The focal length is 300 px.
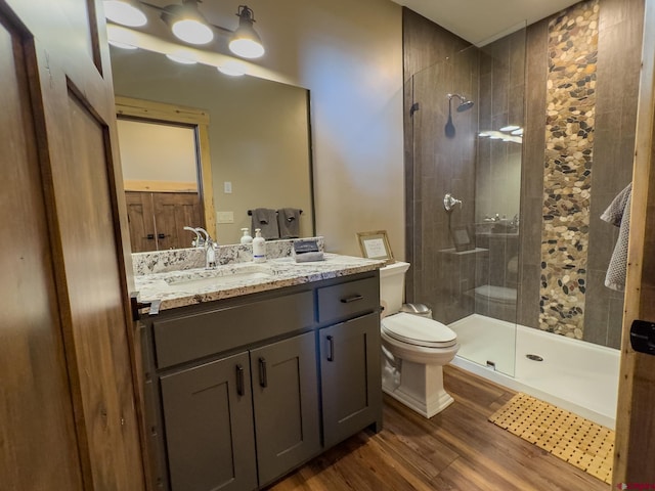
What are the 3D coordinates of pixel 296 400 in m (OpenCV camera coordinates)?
(-0.14, 0.67, 1.32)

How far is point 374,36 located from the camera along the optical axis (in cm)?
215

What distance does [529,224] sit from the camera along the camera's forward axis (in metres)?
2.61

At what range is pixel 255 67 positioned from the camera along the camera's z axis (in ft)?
5.64

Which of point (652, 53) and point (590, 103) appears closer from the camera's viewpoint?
point (652, 53)

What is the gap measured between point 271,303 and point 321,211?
3.11ft

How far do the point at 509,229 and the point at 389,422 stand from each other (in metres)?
1.91

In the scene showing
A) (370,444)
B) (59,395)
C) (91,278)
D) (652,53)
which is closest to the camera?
(59,395)

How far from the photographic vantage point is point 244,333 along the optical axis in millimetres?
1156

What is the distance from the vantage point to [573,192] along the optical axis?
2361 mm

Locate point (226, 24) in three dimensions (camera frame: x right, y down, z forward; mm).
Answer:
(-523, -1149, 1577)

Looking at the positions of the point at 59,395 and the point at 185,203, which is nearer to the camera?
the point at 59,395

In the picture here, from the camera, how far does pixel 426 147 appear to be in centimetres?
254

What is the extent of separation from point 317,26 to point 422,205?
148 centimetres

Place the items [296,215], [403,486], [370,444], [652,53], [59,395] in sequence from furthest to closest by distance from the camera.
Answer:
[296,215] > [370,444] > [403,486] > [652,53] > [59,395]

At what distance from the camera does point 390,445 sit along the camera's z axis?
1.56 metres

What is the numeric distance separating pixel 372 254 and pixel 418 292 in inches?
25.5

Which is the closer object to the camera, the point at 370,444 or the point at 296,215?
the point at 370,444

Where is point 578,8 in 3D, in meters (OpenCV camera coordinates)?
(1.84, -1.74, 2.23)

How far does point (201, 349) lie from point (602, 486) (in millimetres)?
1744

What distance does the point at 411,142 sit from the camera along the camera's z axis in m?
2.45

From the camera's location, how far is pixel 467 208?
2814mm

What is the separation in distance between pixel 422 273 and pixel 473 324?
2.45 ft
